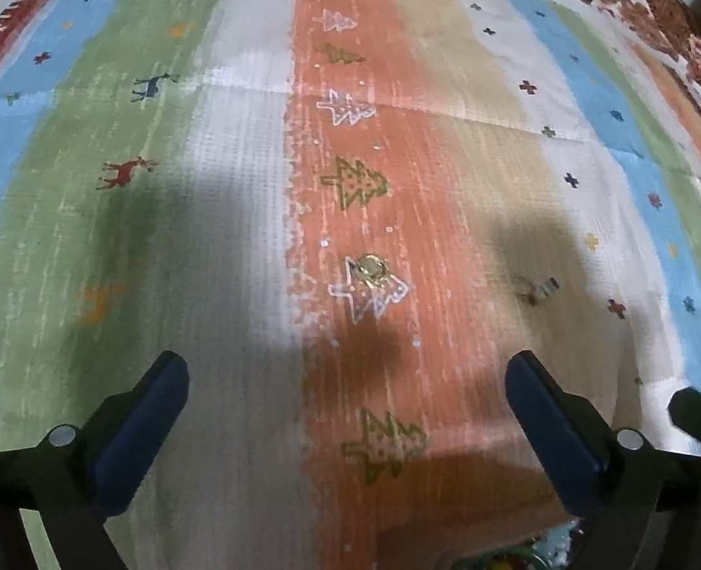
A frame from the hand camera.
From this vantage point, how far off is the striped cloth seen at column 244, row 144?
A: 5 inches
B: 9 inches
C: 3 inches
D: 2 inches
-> B
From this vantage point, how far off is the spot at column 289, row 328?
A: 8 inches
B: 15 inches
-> A
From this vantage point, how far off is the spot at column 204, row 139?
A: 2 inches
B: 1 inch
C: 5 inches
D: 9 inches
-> D
